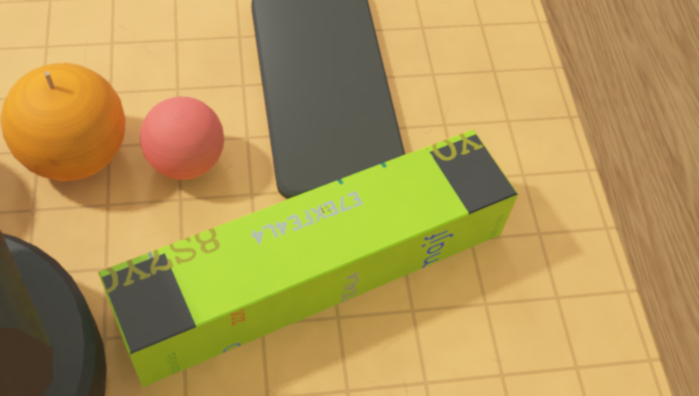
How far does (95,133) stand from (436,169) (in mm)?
167

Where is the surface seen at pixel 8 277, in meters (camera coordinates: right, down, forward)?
(-0.112, 0.026, 0.277)

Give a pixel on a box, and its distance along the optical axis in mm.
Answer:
(305, 254), 384 mm

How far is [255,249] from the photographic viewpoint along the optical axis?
383 millimetres

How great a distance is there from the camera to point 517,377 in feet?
1.322

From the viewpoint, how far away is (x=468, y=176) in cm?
41.2

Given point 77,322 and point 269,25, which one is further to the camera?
point 269,25

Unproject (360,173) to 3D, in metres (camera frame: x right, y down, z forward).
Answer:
(0.005, -0.012, 0.409)

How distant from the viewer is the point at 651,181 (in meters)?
1.447

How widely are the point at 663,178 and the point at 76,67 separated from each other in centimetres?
123.1

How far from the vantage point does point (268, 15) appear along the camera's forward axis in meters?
0.505

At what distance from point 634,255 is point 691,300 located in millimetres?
110

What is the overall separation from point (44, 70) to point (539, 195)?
0.864 feet

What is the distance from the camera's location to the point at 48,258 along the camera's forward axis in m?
0.383

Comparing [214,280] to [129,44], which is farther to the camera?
[129,44]

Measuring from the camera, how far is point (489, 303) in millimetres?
423

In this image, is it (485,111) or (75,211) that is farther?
(485,111)

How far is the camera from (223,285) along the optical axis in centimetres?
37.3
